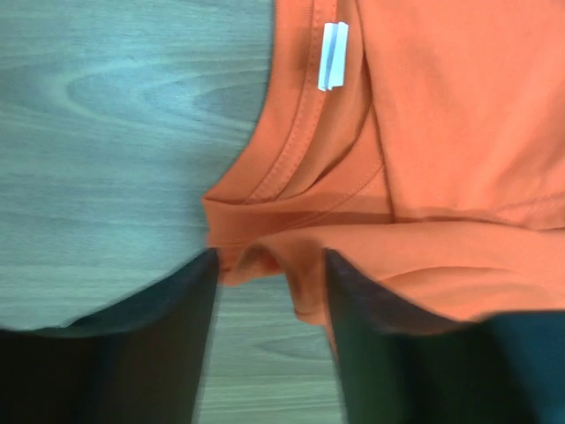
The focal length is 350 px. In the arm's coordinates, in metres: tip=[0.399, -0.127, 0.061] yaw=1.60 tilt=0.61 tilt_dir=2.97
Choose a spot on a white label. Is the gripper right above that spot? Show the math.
White label: at (334, 41)
Where the gripper would land: (266, 237)
Error right in the image ~ 0.031 m
Error up in the image ~ 0.088 m
Image right, in the arm's axes = (cos(yaw), sin(yaw)) = (cos(1.60), sin(1.60)) = (-0.029, 1.000)
Image up, in the arm's axes = (-sin(yaw), cos(yaw)) = (-1.000, -0.029)
Move = error right * image right + error up * image up = 0.031 * (-0.029, 1.000) + 0.088 * (-1.000, -0.029) = (-0.089, 0.028) m
Target = tip + move = (0.399, -0.127) + (-0.089, 0.028) = (0.310, -0.099) m
Distance to move = sqrt((-0.089)**2 + 0.028**2) = 0.093 m
Lined up (within 0.02 m)? 0.093 >= 0.02, so no
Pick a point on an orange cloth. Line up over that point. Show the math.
Orange cloth: at (422, 170)
Where the gripper would land: (266, 237)
Error right in the image ~ 0.084 m
Error up in the image ~ 0.030 m
Image right, in the arm's axes = (cos(yaw), sin(yaw)) = (cos(1.60), sin(1.60)) = (-0.029, 1.000)
Image up, in the arm's axes = (-sin(yaw), cos(yaw)) = (-1.000, -0.029)
Move = error right * image right + error up * image up = 0.084 * (-0.029, 1.000) + 0.030 * (-1.000, -0.029) = (-0.032, 0.083) m
Target = tip + move = (0.399, -0.127) + (-0.032, 0.083) = (0.367, -0.044) m
Distance to move = sqrt((-0.032)**2 + 0.083**2) = 0.089 m
Lined up to begin with (within 0.02 m)? 0.089 >= 0.02, so no
